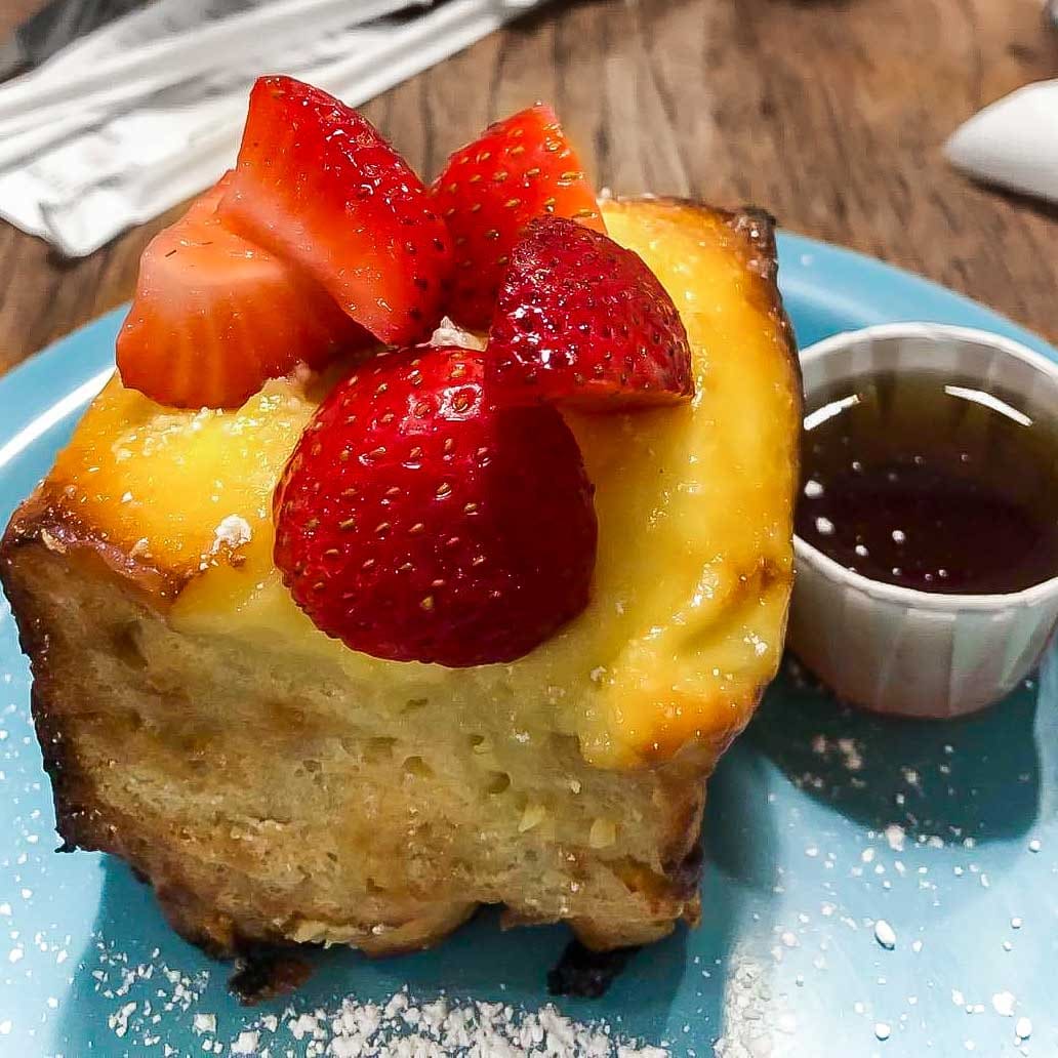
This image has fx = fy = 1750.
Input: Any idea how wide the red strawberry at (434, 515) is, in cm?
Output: 3cm
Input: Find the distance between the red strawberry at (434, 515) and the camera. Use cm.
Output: 16cm
